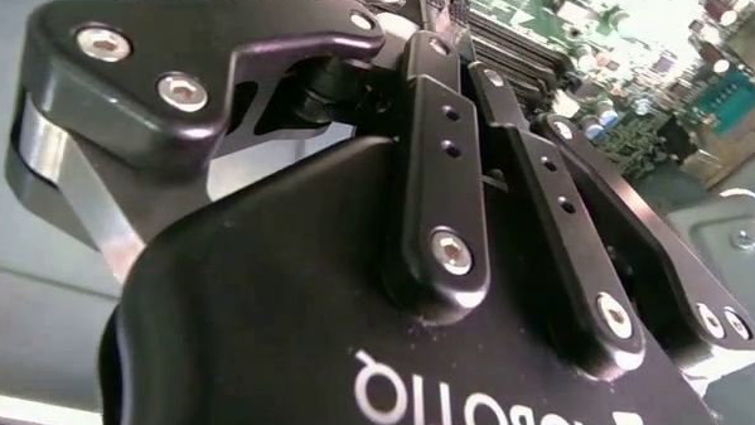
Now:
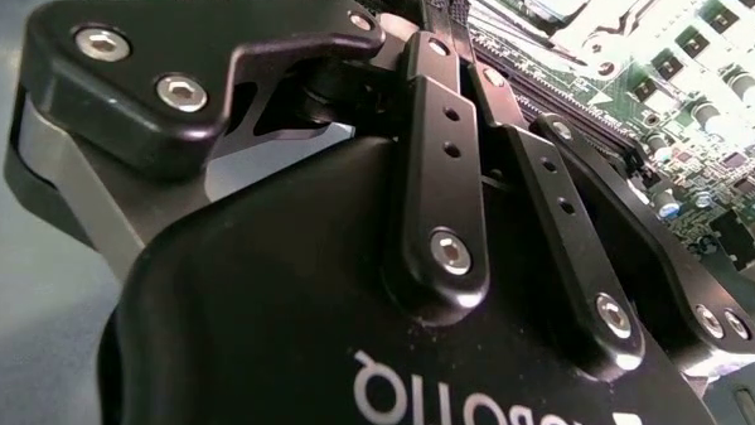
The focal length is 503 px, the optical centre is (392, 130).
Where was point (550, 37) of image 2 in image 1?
out of view
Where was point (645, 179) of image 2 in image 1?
[572, 85]
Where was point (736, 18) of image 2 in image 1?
out of view
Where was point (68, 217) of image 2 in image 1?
on the gripper
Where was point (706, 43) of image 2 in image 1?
out of view
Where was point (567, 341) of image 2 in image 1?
on the gripper
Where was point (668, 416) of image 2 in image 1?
on the gripper
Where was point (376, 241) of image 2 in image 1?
on the gripper
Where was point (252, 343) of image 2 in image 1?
on the gripper
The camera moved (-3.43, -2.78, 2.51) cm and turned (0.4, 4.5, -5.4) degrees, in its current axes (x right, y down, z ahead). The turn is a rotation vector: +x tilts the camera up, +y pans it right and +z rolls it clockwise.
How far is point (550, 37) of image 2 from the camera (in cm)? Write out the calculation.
Match in image 1: out of view, so can't triangulate
Depth: about 15.5 cm
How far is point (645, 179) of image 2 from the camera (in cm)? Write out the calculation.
Match in image 1: (572, 85)
Lens distortion: small
With the camera's turn undone = (572, 85) rotated by (-0.4, -4.5, 5.4) degrees = (532, 104)
Shift in x = 532 - 645 = -113 px
Pixels from centre = 532 - 392 = 140 px
Depth = (focal length * move right - pixels from centre * move ahead) / shift = (503 * (-3.43) - 140 * 2.51) / (-113) = (-1725.29 - 351.4) / (-113) = -2076.69 / (-113) = 18.4 cm
